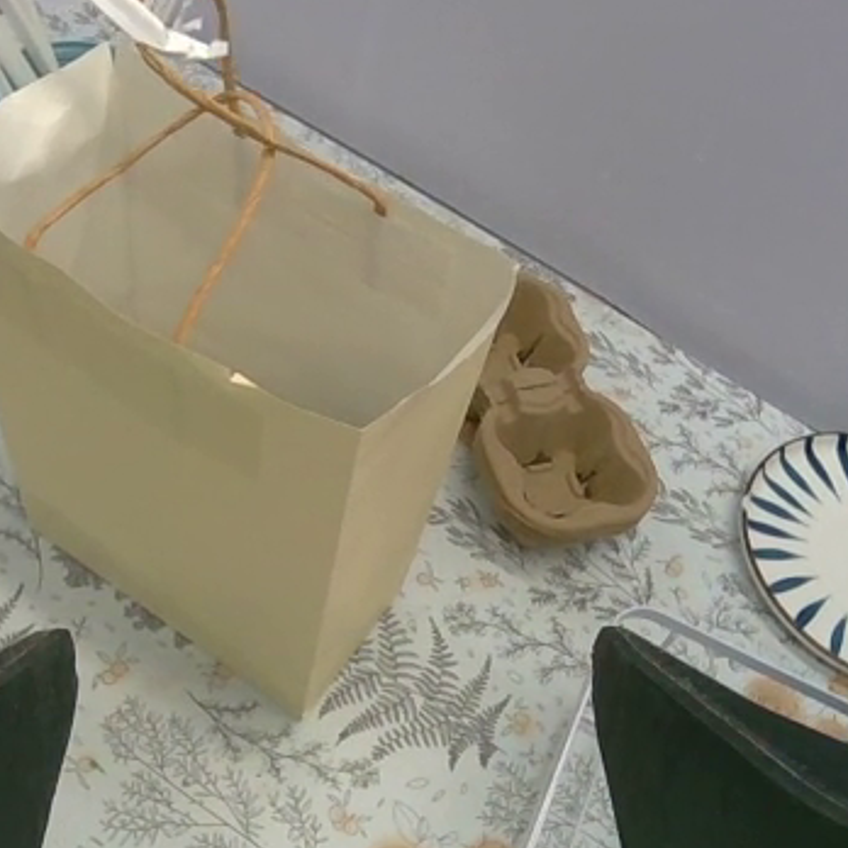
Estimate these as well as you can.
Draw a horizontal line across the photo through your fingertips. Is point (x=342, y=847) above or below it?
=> Point (x=342, y=847) appears below the fingertips in the photo.
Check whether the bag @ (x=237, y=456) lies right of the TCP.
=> no
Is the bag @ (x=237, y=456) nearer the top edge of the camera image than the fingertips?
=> Yes.
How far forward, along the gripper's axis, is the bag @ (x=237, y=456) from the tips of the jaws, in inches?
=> 7.0 in ahead.
